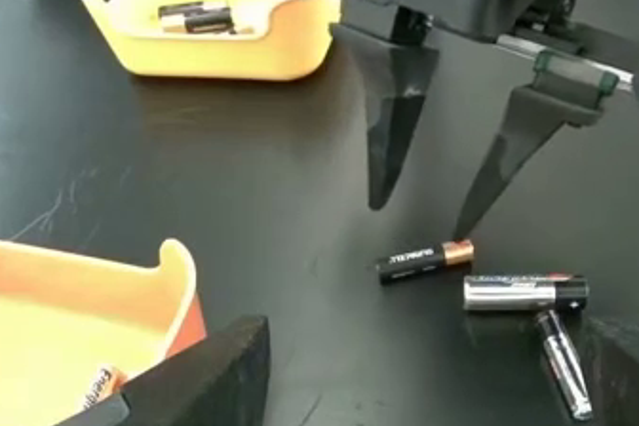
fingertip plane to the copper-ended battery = 16.4 centimeters
